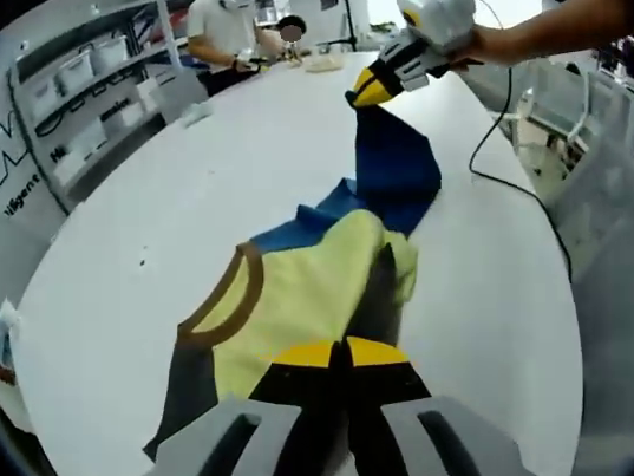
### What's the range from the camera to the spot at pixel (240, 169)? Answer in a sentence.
The photo places the spot at pixel (240, 169) at a depth of 0.447 meters.

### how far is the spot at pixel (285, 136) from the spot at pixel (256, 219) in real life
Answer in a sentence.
The straight-line distance between the spot at pixel (256, 219) and the spot at pixel (285, 136) is 0.263 meters.

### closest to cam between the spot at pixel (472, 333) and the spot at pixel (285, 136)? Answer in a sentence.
Comparing the spot at pixel (472, 333) with the spot at pixel (285, 136), the nearer to the camera is the spot at pixel (472, 333).

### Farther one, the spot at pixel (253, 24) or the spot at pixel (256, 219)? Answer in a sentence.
In terms of distance to the camera, between the spot at pixel (253, 24) and the spot at pixel (256, 219) the larger belongs to the spot at pixel (253, 24).

